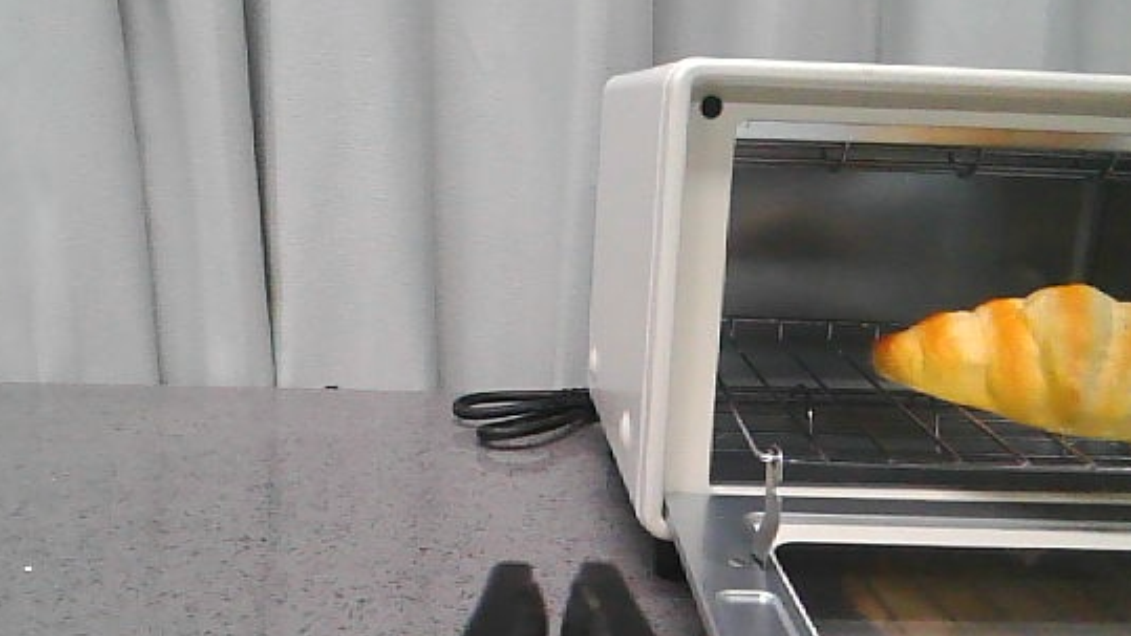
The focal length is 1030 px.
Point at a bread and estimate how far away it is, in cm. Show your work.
Pixel: (1067, 359)
Edges: (1046, 429), (1063, 285)
Size in the image = √((1063 - 1046)² + (429 - 285)²) = 145 px
Physical size ≈ 5.5 cm
Depth = focal length × physical size / size in the image = 1030 × 5.5 / 145 = 39.1 cm
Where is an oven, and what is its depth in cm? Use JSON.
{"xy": [959, 601], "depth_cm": 41.2}
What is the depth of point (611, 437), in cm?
48.8
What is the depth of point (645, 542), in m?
0.460
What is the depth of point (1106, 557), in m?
0.383
